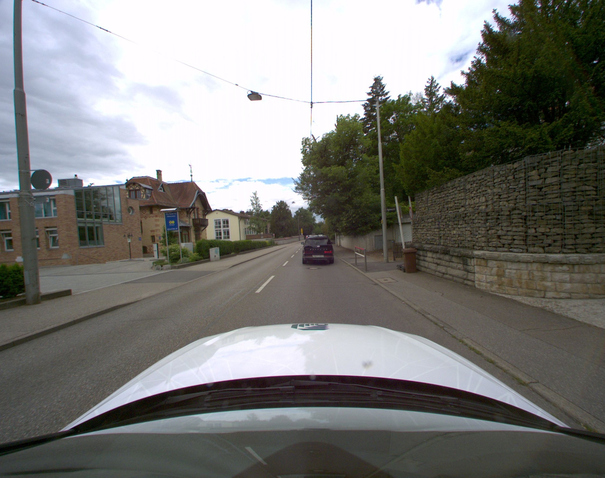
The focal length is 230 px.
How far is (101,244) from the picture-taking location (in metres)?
20.6

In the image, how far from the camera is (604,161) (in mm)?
4307

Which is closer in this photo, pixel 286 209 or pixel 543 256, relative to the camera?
pixel 543 256

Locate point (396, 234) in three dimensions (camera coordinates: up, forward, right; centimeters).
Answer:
(29, 2023, 805)

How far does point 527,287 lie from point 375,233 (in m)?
14.8

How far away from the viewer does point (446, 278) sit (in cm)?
690

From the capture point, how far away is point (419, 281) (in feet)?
22.9

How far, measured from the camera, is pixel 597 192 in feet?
14.4

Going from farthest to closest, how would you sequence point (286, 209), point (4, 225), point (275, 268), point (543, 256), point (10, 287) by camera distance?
point (286, 209) → point (4, 225) → point (275, 268) → point (10, 287) → point (543, 256)

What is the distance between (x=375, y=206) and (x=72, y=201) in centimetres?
2530

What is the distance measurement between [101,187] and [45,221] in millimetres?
4774

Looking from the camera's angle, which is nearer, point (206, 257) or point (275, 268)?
point (275, 268)

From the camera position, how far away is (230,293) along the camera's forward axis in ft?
21.9

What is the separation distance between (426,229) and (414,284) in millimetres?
2634

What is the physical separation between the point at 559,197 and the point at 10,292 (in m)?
14.0

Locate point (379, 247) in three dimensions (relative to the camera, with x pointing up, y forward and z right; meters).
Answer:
(-0.82, 19.65, 6.34)

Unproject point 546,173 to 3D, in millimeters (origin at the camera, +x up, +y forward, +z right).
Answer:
(1306, 4634, 4916)

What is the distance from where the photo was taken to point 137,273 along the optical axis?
1352 cm

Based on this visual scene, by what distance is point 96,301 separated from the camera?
6738mm

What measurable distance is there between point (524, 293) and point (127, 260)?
25456 millimetres

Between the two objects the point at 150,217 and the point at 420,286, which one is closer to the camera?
the point at 420,286

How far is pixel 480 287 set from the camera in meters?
5.56

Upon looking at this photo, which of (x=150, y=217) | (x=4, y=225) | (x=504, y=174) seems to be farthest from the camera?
(x=150, y=217)
